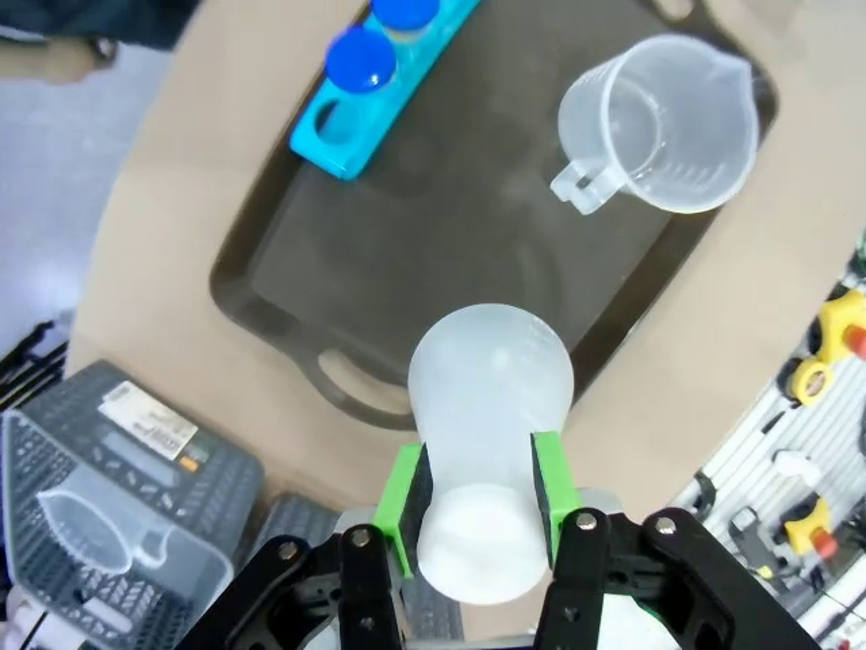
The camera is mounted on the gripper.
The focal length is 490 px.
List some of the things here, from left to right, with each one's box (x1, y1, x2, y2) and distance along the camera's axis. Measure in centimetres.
gray plastic basket: [3, 362, 264, 650]; 34.9 cm
clear plastic measuring cup: [37, 464, 172, 574]; 37.2 cm
brown serving tray: [211, 0, 751, 429]; 34.3 cm
gray plastic basket: [249, 494, 463, 641]; 39.3 cm
blue tube rack: [290, 0, 480, 180]; 27.4 cm
blue bottle cap: [326, 27, 396, 93]; 20.7 cm
clear plastic measuring cup: [409, 305, 574, 605]; 19.0 cm
clear plastic measuring cup: [551, 35, 759, 214]; 31.5 cm

